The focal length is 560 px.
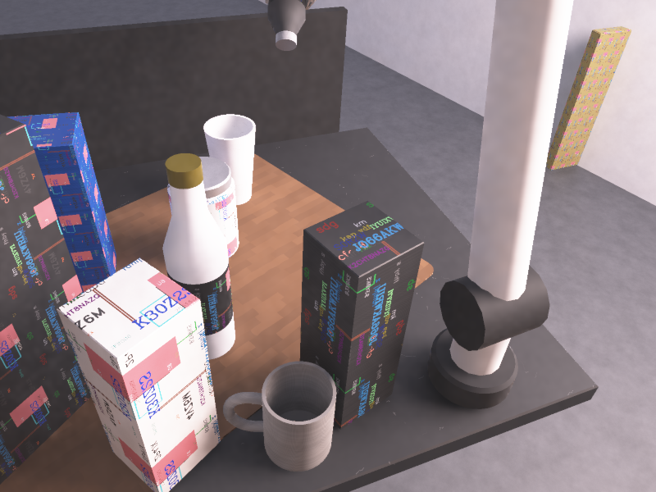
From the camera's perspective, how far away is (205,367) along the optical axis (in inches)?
17.75

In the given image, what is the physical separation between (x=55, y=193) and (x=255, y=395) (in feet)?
0.960

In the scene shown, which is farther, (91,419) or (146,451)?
(91,419)

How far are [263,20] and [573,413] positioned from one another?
1377 mm

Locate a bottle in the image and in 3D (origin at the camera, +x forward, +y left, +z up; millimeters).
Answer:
(286,21), at (784, 58, 315)

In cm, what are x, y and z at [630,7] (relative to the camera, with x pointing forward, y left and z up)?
(222.5, -120.8, 95.0)

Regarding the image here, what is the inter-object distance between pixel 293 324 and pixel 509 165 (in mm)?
317

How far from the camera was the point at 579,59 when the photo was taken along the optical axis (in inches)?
97.25

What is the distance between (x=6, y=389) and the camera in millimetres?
458

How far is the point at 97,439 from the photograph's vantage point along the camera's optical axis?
52.8 centimetres

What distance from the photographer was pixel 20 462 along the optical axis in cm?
50.2

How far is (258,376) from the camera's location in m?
0.590

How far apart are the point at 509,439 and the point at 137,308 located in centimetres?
141.5

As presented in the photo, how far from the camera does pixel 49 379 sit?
19.63 inches

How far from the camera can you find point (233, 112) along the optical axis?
1053 mm

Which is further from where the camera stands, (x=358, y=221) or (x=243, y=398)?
(x=243, y=398)

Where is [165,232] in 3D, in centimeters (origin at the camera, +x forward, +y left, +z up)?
(75.9, 22.1, 1.8)

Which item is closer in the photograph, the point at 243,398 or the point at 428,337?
the point at 243,398

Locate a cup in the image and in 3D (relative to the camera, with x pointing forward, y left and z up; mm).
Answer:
(234,149), at (743, 125, 128)

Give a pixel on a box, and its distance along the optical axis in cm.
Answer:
(357, 303), 43.3 cm
